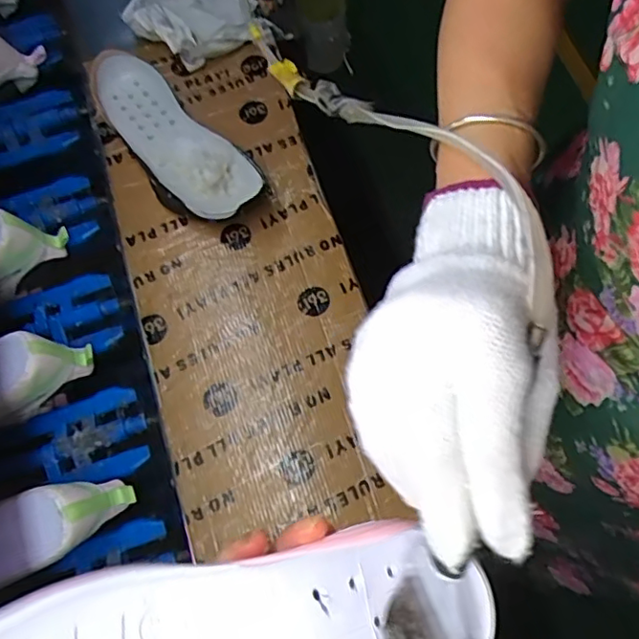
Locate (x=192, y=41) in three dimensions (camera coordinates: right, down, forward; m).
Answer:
(-0.150, -0.331, 0.694)

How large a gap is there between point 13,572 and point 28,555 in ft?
0.069

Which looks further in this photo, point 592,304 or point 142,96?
point 142,96

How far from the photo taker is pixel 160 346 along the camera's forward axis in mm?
613

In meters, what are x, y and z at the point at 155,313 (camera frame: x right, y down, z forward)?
(-0.173, -0.007, 0.625)

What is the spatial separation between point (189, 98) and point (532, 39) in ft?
1.623

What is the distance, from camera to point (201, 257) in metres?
0.647

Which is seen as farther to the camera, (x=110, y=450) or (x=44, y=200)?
(x=44, y=200)

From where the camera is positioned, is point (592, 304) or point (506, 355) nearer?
point (506, 355)

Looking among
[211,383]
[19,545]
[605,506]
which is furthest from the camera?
[211,383]

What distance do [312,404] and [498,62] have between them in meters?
0.376

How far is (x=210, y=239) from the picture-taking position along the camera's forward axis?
0.653 m

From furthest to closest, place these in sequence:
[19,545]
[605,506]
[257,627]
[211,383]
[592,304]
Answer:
1. [211,383]
2. [19,545]
3. [605,506]
4. [592,304]
5. [257,627]

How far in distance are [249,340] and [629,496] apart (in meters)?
0.379

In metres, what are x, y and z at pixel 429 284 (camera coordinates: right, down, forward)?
(0.044, -0.014, 0.235)

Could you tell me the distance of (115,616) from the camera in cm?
22.4

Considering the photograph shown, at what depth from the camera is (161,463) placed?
0.769 m

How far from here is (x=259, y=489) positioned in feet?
1.858

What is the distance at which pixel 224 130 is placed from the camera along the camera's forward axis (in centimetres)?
68.8

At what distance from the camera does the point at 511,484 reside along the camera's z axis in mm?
217

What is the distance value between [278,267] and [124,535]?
12.21 inches

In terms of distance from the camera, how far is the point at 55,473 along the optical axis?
24.12 inches

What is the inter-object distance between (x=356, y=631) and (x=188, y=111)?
1.969 ft
